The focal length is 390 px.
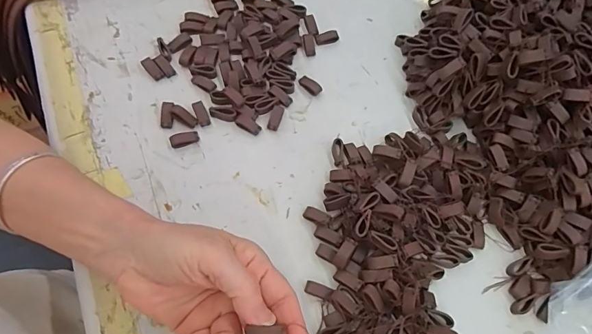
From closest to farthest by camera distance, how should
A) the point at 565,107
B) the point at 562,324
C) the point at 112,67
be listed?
the point at 562,324
the point at 565,107
the point at 112,67

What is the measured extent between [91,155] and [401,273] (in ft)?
0.89

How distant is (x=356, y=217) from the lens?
30.5 cm

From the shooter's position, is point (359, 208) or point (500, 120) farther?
point (500, 120)

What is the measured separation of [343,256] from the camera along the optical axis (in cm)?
29.8

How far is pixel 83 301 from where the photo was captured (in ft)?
0.95

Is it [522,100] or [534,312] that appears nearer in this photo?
[534,312]

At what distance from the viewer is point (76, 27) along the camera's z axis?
391 mm

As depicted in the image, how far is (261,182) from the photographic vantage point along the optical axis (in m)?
0.34

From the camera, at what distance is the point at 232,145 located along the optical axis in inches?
13.80

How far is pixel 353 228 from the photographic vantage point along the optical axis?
0.30 metres

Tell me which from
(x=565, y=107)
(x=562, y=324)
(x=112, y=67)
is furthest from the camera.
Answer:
(x=112, y=67)

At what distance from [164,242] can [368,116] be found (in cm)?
22.0

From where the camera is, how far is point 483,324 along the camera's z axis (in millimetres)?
298

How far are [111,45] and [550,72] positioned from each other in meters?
0.39

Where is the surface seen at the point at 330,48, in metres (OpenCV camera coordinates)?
(0.036, -0.119, 0.399)

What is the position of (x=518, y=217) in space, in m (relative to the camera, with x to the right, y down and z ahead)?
(0.181, 0.041, 0.311)

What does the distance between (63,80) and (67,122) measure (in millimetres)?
45

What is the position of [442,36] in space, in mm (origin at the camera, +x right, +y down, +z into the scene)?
(134, -120, 358)

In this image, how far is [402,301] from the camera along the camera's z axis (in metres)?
0.28

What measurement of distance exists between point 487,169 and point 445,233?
6.6 cm

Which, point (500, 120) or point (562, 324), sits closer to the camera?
point (562, 324)

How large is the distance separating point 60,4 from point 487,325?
0.48 m
